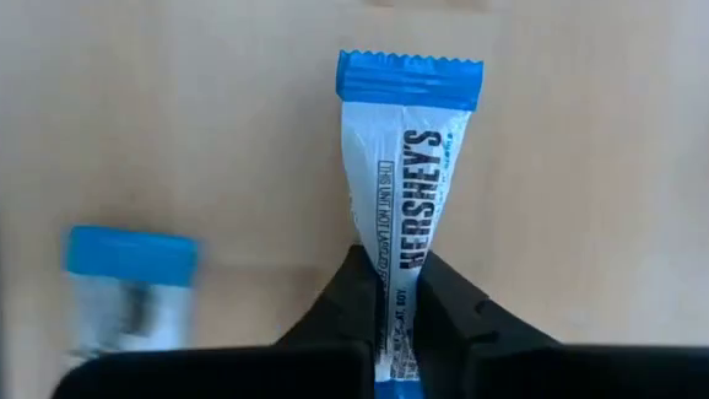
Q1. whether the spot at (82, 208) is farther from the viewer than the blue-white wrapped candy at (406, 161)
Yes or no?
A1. yes

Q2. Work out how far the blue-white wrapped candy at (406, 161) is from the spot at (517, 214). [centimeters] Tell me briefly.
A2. My estimate is 4.2cm.

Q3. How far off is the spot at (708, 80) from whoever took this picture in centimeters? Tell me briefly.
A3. The camera is 9.4cm from the spot at (708, 80).

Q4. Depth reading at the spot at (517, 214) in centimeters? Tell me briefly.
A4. Estimated at 9.9cm.

